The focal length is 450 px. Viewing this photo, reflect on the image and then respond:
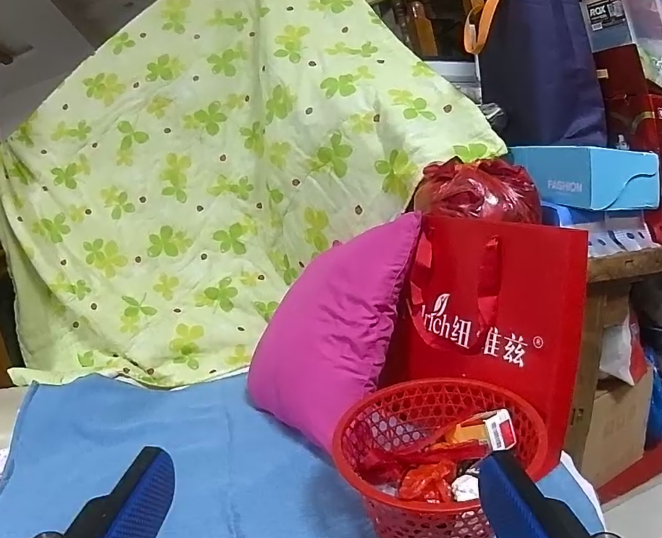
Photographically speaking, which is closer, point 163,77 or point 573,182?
point 573,182

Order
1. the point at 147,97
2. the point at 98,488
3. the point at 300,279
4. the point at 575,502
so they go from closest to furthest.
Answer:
the point at 575,502, the point at 98,488, the point at 300,279, the point at 147,97

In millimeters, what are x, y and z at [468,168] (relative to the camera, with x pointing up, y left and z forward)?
(169, -225, 699)

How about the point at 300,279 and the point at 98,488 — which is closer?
the point at 98,488

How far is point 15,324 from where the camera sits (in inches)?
45.64

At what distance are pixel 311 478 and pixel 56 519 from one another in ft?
1.423

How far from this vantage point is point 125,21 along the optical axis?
3.448 metres

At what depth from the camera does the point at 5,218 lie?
1101mm

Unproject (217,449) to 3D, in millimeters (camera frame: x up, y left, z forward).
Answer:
(-305, 195, 703)

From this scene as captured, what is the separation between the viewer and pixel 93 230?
117.9 cm

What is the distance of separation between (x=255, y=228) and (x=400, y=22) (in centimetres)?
99.9

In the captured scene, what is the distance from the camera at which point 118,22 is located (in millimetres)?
3447

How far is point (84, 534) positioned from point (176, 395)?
0.930 meters

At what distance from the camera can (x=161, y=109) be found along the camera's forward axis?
47.85 inches

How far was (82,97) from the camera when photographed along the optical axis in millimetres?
1169

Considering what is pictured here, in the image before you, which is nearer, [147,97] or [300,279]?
[300,279]

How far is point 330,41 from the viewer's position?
1.067m

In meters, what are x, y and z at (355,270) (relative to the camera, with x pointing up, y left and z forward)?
(-0.003, -0.037, 0.682)

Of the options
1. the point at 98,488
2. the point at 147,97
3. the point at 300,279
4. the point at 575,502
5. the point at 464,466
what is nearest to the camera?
the point at 464,466

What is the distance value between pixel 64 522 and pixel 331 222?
2.701 feet

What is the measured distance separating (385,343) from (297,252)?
1.777ft

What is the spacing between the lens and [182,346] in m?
1.122

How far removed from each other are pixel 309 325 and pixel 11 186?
1.094 meters
